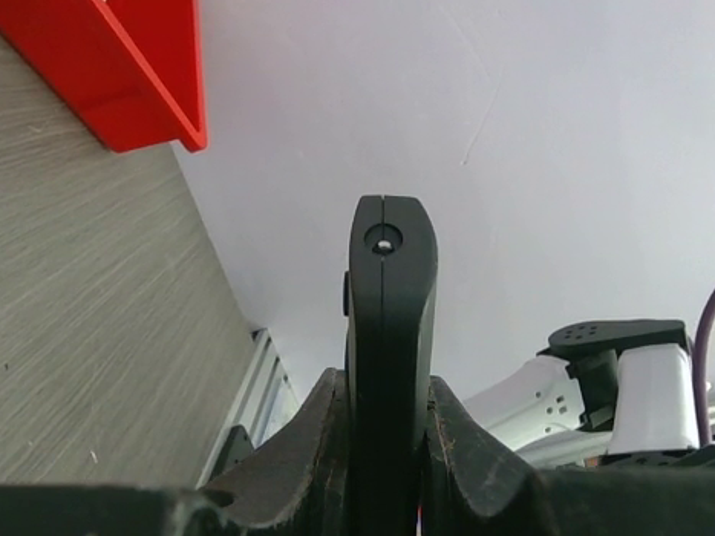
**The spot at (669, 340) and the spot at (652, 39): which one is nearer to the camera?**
the spot at (669, 340)

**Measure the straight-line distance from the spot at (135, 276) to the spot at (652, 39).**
about 60.0 centimetres

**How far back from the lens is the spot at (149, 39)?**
about 59.9 centimetres

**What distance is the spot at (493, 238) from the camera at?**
about 75.5 centimetres

